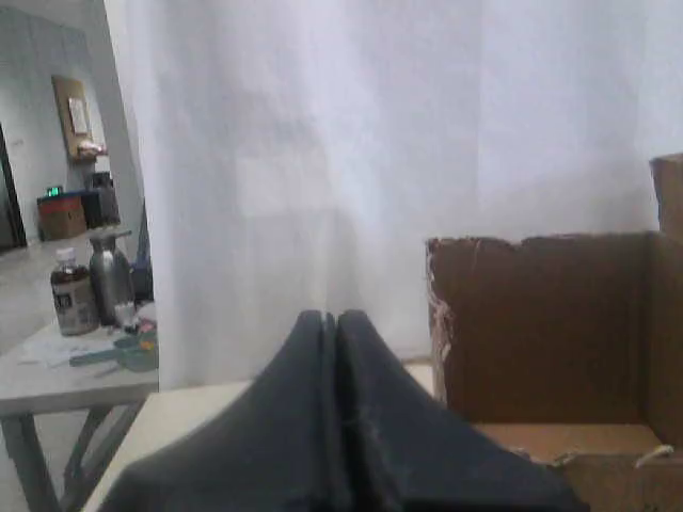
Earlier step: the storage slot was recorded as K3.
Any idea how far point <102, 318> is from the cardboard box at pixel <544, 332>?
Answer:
Around 90.4 centimeters
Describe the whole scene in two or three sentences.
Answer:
Dark gripper fingers point forward over a pale table, with an open brown cardboard box on the right and a white cloth hanging behind. On the left, another table holds a brown bottle with a white cap, a metallic flask and some clutter. Further back there is a room with a board on the wall.
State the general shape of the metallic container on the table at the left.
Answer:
Roughly cylindrical, narrowing at the top
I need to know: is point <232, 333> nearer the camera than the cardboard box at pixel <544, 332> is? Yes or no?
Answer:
No
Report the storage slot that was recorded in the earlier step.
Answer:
K3
